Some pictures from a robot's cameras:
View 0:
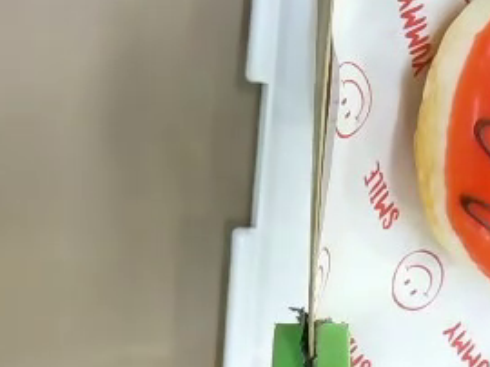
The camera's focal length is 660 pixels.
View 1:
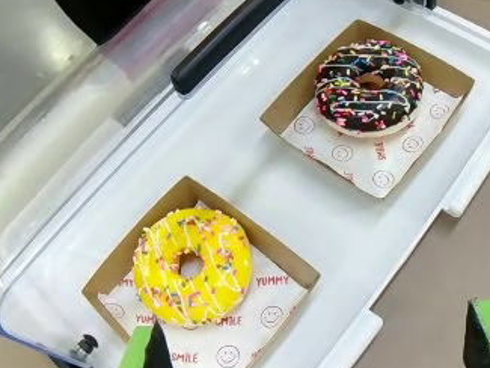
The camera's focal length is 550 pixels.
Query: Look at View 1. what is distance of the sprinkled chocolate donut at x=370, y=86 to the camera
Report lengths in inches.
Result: 17.5
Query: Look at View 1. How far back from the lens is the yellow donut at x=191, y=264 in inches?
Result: 16.6
